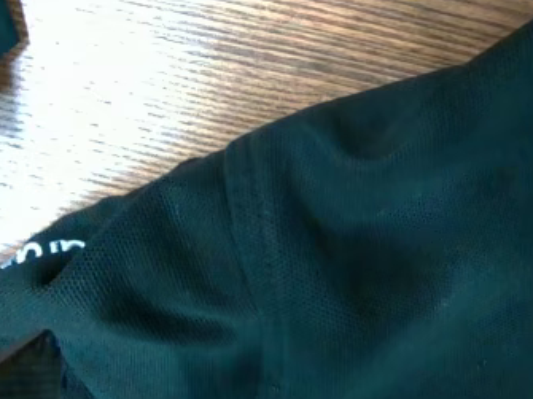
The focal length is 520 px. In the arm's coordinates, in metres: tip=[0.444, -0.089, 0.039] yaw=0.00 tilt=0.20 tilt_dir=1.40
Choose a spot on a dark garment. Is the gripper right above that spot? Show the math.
Dark garment: pixel (320, 302)
Where the gripper would land: (308, 284)
Offset right in the image ≈ 0.003 m
Offset up in the image ≈ -0.005 m
Image right, in the arm's axes = (cos(yaw), sin(yaw)) = (cos(0.00), sin(0.00)) = (1.000, 0.000)
Image up, in the arm's axes = (-sin(yaw), cos(yaw)) = (0.000, 1.000)
Move = offset right × image right + offset up × image up = 0.003 × (1.000, 0.000) + (-0.005) × (0.000, 1.000) = (0.003, -0.005) m
Target = tip + move = (0.444, -0.089) + (0.003, -0.005) = (0.447, -0.094) m
Length of the move = √(0.003² + (-0.005)²) = 0.006 m
Lined up (within 0.02 m)? 0.006 < 0.02, so yes
